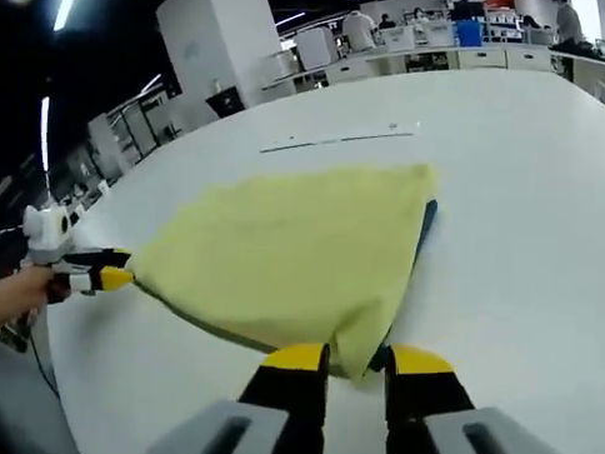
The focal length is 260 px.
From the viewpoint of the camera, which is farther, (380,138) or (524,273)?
(380,138)

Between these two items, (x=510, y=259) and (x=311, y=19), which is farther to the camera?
(x=311, y=19)

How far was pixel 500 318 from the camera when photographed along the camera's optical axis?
11.1cm

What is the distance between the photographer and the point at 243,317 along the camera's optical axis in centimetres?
17.7

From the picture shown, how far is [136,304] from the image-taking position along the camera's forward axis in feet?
0.86

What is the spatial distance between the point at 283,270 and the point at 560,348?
0.20 metres

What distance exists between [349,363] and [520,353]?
93 millimetres

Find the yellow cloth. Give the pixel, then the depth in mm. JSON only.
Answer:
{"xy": [294, 257], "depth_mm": 214}

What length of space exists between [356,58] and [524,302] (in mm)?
2372

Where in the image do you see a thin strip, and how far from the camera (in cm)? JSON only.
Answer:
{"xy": [338, 138], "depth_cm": 41.8}

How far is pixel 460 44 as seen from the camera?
148.8 centimetres

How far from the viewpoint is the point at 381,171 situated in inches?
10.60

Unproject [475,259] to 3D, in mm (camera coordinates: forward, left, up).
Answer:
(149, -115, -23)

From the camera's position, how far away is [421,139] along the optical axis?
0.32 m

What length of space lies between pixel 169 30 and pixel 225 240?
3576mm

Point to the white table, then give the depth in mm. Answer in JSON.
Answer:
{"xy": [538, 190], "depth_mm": 164}

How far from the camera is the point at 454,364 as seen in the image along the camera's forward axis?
0.349 feet

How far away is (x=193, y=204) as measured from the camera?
39.9 cm

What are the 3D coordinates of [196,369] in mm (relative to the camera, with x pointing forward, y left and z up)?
(166, 84, -105)

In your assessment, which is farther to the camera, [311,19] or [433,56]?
[311,19]
